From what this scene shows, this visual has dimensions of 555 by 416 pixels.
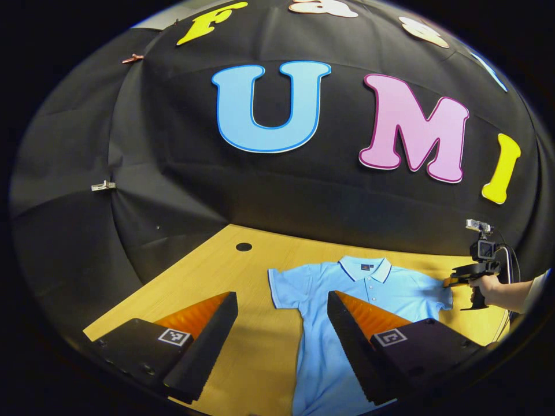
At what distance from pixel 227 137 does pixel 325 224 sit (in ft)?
1.38

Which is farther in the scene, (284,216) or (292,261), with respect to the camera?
(284,216)

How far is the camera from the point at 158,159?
55.9 centimetres

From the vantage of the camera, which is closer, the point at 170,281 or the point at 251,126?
the point at 170,281

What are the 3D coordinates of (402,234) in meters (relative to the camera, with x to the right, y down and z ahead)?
(0.399, 0.095, 0.482)

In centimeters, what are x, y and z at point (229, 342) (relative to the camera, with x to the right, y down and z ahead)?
(-9.1, 27.5, 23.8)

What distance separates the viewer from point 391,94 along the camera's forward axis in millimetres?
305

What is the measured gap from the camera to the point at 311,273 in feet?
1.52

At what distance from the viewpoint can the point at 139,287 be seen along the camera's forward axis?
524 mm

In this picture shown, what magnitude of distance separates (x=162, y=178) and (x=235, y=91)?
0.43 meters

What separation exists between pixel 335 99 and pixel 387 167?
23.8 centimetres

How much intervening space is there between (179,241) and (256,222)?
331mm

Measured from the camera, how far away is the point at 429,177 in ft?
1.21

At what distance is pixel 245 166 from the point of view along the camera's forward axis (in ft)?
1.69

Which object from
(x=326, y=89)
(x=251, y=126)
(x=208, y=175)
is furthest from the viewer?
(x=208, y=175)

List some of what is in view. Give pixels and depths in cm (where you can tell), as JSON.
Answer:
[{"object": "small clip", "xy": [103, 186]}, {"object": "shirt", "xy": [319, 346], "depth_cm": 23.0}, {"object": "black cloth wall", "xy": [284, 196], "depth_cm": 53.7}]

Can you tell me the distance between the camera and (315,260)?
0.50 metres

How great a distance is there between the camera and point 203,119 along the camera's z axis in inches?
18.63
